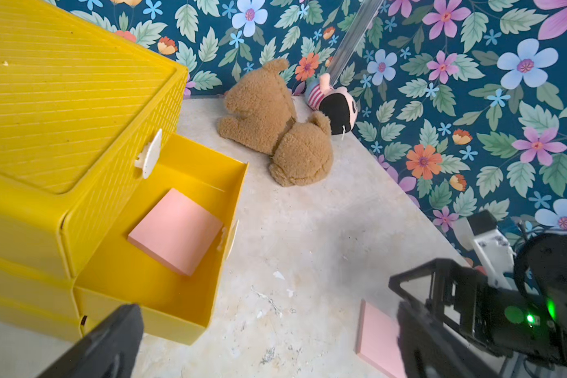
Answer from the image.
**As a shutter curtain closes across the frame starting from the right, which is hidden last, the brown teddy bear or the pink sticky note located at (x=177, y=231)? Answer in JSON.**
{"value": "the pink sticky note"}

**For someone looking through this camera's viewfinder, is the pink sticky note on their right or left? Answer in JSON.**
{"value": "left"}

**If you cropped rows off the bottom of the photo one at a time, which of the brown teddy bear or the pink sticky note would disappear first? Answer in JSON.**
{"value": "the pink sticky note"}

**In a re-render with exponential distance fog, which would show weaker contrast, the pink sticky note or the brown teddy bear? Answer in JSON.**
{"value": "the brown teddy bear"}

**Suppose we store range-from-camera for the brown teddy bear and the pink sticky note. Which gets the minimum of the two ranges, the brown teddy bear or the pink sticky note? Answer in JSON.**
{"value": "the pink sticky note"}

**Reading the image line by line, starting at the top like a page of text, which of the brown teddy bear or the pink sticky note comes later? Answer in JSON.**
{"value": "the pink sticky note"}

